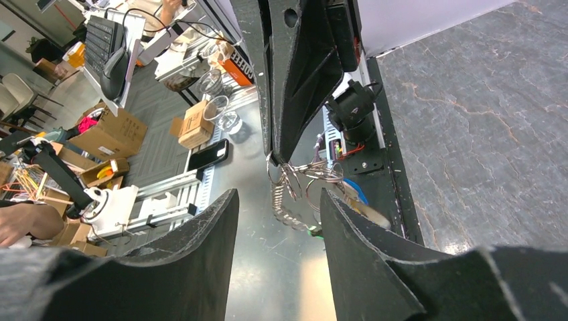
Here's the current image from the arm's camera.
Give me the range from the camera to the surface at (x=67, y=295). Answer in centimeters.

approximately 4 cm

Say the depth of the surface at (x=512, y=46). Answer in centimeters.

approximately 58 cm

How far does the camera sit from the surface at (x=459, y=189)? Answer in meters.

approximately 0.49 m

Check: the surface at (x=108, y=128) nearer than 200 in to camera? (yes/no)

yes

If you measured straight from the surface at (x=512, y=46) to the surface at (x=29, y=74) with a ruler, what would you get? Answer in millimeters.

approximately 6028 mm

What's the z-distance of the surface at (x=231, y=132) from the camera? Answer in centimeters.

approximately 86 cm

